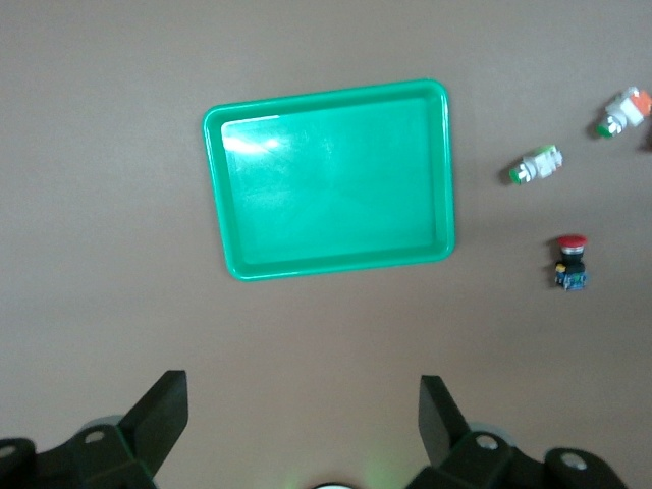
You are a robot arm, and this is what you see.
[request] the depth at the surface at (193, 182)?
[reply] About 0.582 m from the camera.
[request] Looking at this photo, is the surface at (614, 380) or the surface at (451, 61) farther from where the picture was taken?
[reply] Probably the surface at (614, 380).
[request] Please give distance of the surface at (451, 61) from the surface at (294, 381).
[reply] I'd say 0.543 m.
